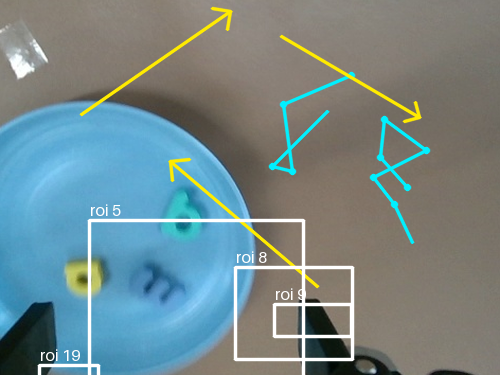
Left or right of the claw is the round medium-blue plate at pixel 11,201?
Relative to the gripper, the round medium-blue plate at pixel 11,201 is on the left.

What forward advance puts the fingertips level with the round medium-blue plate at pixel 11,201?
For the fingertips to be even with the round medium-blue plate at pixel 11,201, the arm must advance 10.8 cm.

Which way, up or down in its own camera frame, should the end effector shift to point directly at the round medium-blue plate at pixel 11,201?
As shown by the wrist cam, the gripper reaches the round medium-blue plate at pixel 11,201 in aim by moving up.

